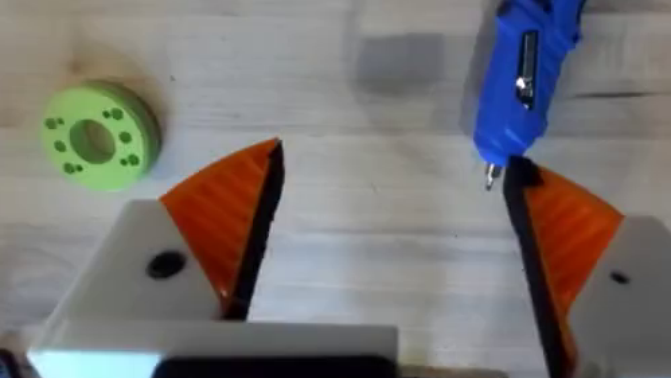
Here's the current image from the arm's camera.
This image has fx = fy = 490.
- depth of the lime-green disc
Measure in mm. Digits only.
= 397
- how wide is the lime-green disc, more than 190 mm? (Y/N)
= N
